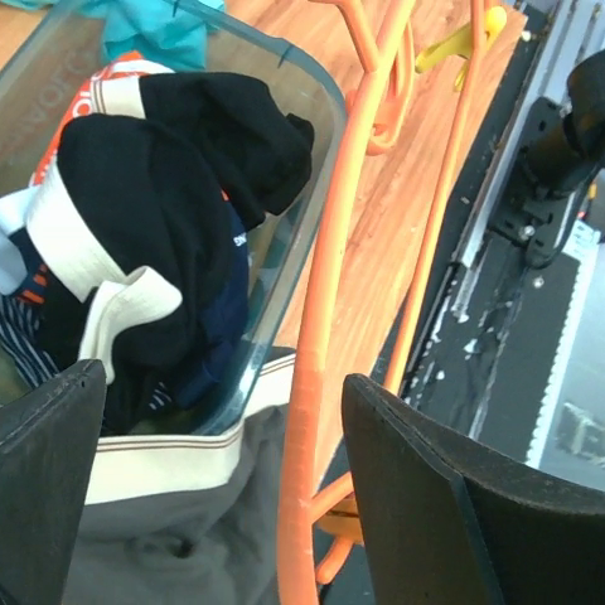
Q: Which way is the grey-brown brief @ column 184, row 555 from the gripper, left or right? Format: JSON
A: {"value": "left"}
Q: How far in the gripper's pointing direction does the grey-brown brief @ column 184, row 555 lie beyond the fingertips? Give it in centimetres. Format: JSON
A: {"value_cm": 1.6}
